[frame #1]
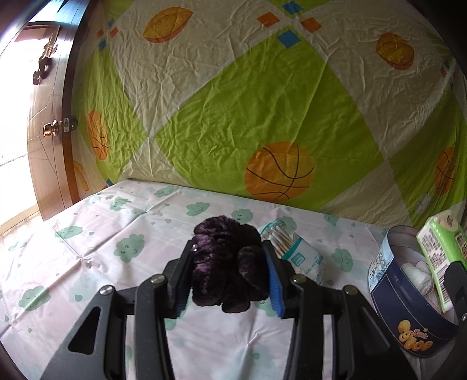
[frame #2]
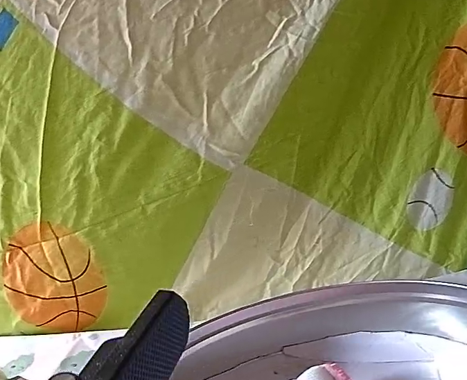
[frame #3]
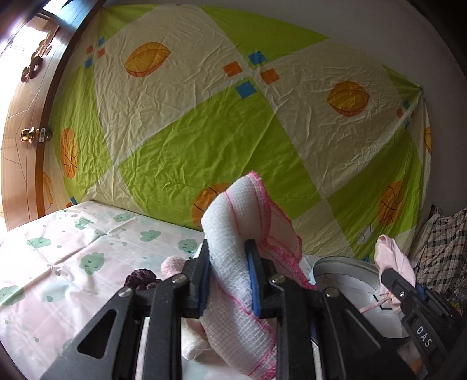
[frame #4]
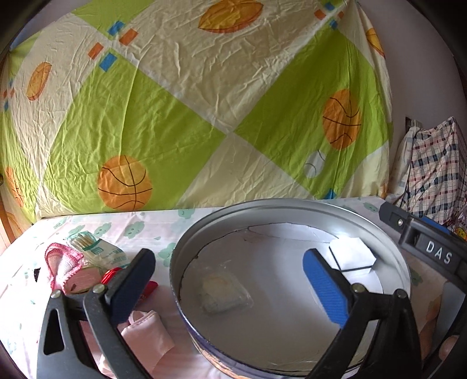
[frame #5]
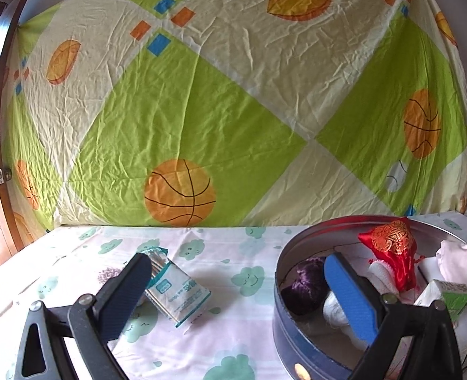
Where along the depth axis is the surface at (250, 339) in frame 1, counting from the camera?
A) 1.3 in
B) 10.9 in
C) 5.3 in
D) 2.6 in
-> C)
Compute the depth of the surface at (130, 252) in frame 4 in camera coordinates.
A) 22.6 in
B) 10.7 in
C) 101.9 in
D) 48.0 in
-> B)
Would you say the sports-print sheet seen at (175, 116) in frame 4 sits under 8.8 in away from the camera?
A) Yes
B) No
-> B)
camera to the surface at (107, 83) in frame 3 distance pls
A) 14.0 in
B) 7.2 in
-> A)
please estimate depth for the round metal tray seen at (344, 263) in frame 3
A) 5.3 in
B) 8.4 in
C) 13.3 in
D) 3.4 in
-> C)
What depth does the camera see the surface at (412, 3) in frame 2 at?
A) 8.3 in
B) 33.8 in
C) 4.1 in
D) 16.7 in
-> D)
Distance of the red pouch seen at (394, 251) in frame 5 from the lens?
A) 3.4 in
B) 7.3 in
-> B)
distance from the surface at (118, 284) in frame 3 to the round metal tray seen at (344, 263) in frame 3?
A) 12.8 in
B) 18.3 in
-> B)
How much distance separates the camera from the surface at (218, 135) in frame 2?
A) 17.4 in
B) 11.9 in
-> A)
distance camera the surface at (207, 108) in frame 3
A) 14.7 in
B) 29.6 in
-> A)
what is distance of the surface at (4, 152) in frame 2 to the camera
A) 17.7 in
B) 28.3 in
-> A)
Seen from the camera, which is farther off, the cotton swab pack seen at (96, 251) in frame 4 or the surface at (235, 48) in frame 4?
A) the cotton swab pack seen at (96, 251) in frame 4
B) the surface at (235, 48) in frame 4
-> B)
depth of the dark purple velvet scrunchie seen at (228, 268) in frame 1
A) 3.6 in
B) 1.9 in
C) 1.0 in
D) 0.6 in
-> A)
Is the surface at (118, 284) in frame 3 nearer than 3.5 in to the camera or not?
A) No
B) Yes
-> A)
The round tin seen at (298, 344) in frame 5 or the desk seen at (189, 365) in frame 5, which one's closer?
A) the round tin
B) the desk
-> A)
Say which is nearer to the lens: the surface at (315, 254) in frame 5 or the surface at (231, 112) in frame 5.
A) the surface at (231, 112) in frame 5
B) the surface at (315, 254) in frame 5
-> B)
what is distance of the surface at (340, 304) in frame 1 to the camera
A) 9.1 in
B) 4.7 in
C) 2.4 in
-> C)
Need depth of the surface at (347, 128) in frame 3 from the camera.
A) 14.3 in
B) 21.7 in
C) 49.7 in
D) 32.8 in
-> A)
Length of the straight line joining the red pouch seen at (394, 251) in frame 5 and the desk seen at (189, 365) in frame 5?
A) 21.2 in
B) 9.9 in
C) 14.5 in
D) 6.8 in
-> B)
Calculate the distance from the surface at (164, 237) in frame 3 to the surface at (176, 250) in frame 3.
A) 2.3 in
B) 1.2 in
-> A)
